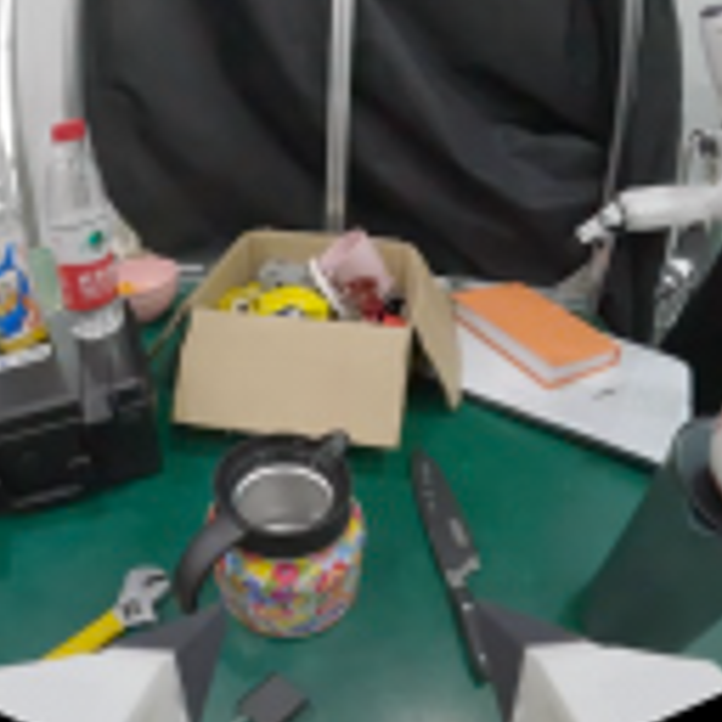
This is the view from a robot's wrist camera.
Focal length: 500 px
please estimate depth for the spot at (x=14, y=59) roughly 102.6 centimeters
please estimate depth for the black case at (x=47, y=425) roughly 36.9 centimeters
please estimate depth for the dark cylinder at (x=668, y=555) roughly 25.5 centimeters
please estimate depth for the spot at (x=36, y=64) roughly 106.1 centimeters
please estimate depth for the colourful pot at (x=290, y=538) roughly 28.2 centimeters
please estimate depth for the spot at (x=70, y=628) roughly 31.2 centimeters
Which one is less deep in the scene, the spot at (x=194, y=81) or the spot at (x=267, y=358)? the spot at (x=267, y=358)
